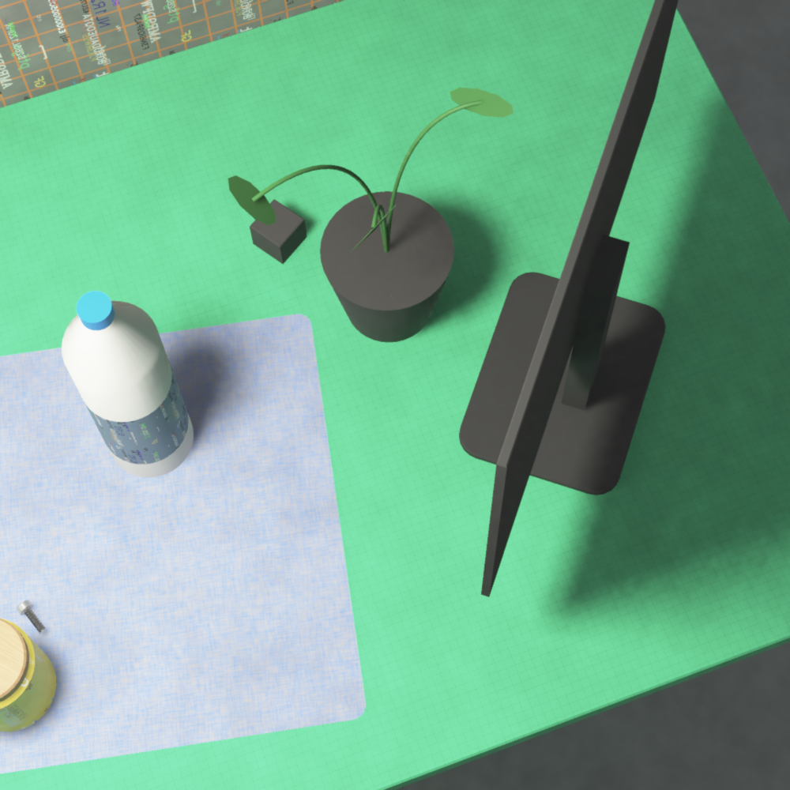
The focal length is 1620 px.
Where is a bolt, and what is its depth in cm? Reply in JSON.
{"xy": [31, 615], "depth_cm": 158.9}
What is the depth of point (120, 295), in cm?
173.4
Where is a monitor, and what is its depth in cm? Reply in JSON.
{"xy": [581, 323], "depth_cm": 148.5}
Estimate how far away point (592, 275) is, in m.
1.422
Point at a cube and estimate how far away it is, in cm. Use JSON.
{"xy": [280, 233], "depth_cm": 171.2}
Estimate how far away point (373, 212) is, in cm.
163.0
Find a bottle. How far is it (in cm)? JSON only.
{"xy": [128, 385], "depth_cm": 144.0}
